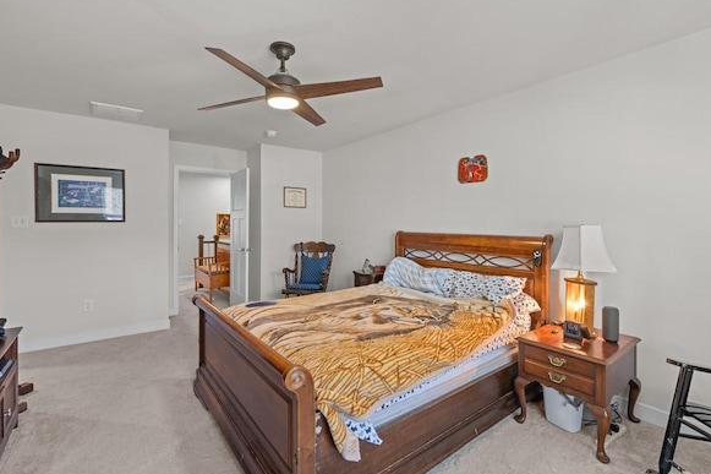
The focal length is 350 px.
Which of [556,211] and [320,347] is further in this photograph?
[556,211]

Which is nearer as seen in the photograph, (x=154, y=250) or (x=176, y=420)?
(x=176, y=420)

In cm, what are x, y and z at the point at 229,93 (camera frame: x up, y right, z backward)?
(128, -113, -308)

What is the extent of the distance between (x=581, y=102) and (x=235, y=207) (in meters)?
4.35

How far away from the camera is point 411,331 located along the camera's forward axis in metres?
2.23

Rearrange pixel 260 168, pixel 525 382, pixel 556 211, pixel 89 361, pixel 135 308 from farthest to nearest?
pixel 260 168
pixel 135 308
pixel 89 361
pixel 556 211
pixel 525 382

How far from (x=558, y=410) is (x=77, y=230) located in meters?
4.89

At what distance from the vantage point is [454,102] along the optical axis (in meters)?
3.35

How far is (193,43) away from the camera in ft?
7.35

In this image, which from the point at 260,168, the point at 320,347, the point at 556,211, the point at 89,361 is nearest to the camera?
the point at 320,347

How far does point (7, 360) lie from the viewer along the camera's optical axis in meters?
2.18

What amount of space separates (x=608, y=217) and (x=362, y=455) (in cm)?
235

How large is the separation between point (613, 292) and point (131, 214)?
4.91 m

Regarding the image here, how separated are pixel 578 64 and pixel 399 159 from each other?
79.7 inches

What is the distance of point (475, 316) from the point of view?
2.52 m

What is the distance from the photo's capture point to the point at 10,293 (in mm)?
3544

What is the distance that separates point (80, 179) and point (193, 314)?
2.31m

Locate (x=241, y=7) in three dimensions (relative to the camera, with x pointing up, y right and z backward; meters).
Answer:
(1.25, -0.62, -1.88)

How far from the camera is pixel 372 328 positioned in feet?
7.43

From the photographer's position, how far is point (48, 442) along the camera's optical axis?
2.13 metres

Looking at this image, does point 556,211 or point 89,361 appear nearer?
point 556,211

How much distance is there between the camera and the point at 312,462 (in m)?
1.43

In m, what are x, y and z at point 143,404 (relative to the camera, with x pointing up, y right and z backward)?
(-1.25, -1.58, -2.57)
